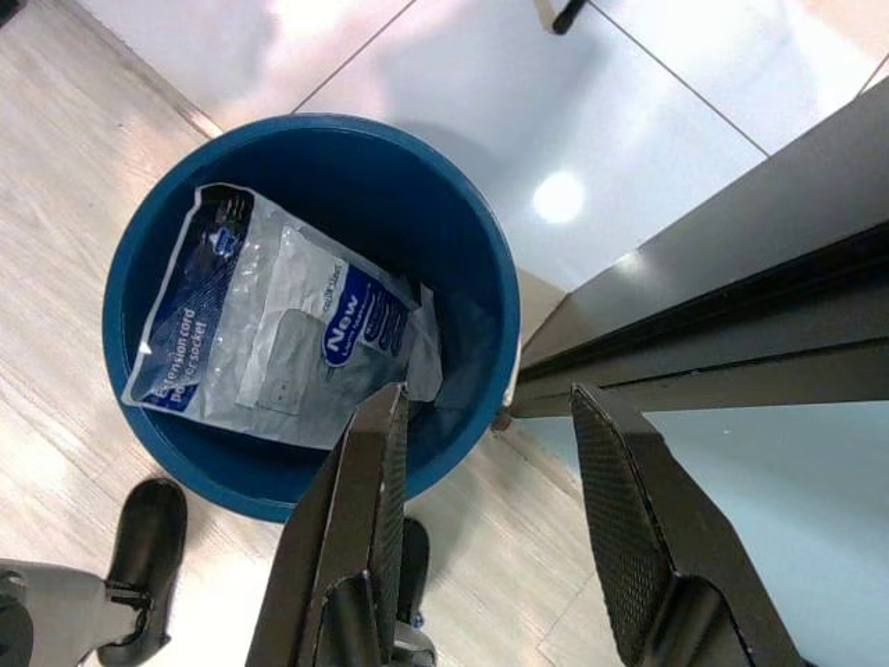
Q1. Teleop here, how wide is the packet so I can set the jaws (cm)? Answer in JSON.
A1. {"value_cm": 18.3}

